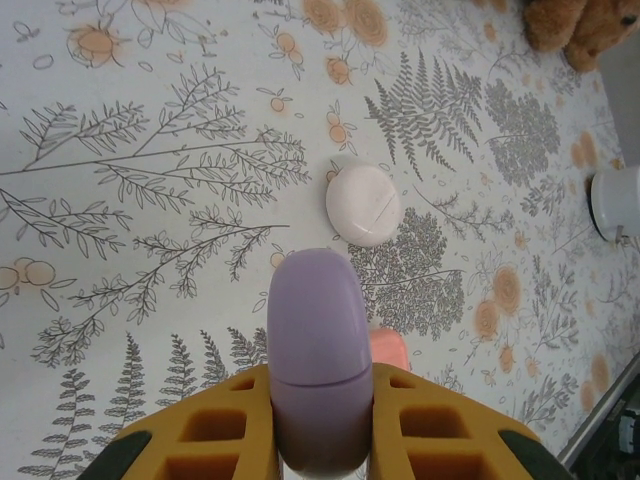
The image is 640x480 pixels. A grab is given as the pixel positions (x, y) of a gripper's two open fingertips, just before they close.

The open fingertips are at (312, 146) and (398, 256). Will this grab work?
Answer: Yes

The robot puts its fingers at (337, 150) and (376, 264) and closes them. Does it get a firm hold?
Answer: Yes

